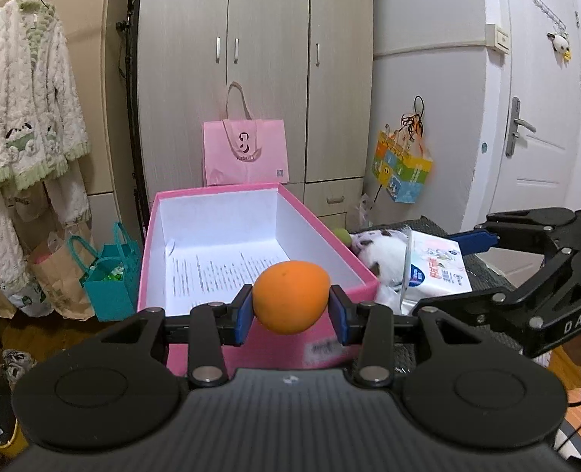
What depth would a depth sensor at the camera report for the spot at pixel (87,219)? A rough figure will do.
41 in
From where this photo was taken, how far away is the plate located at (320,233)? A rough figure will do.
no plate visible
Is the gap between the camera and the pack located at (434,268) smaller than 14 in? (yes/no)
yes
Distance from the spot at pixel (411,92) to the pink tote bag located at (245,151)? A rough figure will do.
29 in
the depth at the orange egg-shaped sponge? A rough figure will do.
5 in
